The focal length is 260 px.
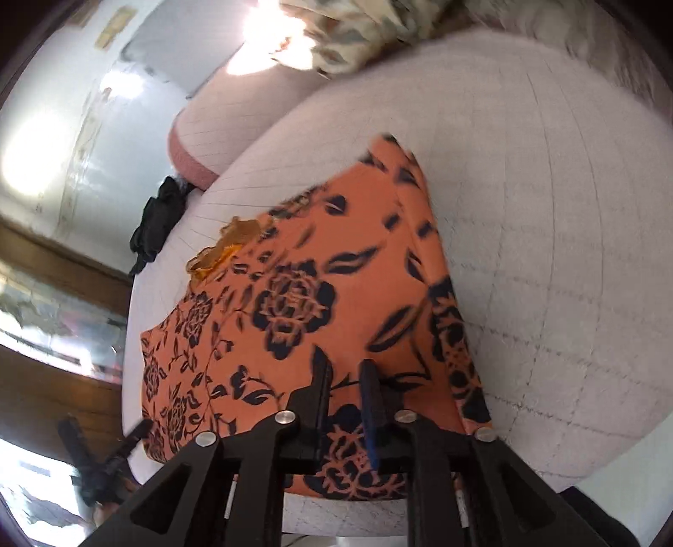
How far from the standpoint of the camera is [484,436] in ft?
0.192

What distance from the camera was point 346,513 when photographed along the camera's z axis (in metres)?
0.127

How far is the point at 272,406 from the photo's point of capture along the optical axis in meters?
0.153

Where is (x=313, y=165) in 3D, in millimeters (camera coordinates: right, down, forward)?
(-29, -140, 316)

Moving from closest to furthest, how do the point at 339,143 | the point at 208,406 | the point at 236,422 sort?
1. the point at 236,422
2. the point at 208,406
3. the point at 339,143

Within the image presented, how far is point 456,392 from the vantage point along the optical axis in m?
0.098

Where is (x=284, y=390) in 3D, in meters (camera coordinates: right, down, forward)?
(-0.034, 0.075, 0.155)

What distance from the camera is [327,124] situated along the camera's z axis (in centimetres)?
34.7

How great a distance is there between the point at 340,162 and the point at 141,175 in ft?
3.426

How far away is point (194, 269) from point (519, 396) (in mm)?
405

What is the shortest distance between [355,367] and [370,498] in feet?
0.241

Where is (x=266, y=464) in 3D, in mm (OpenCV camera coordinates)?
(-19, 49, 53)

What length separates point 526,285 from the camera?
0.126 metres

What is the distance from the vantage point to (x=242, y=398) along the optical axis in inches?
6.81

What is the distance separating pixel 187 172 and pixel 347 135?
0.556m

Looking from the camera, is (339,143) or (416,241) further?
(339,143)

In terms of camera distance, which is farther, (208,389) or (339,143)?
(339,143)

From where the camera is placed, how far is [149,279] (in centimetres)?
63.6

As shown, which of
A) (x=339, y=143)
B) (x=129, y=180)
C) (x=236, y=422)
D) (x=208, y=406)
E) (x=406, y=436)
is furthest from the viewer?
(x=129, y=180)

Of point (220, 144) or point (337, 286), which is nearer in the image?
point (337, 286)

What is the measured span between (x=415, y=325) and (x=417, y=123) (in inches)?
8.82

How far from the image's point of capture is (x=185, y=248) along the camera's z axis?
0.518 meters

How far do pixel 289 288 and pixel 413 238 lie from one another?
0.328 ft
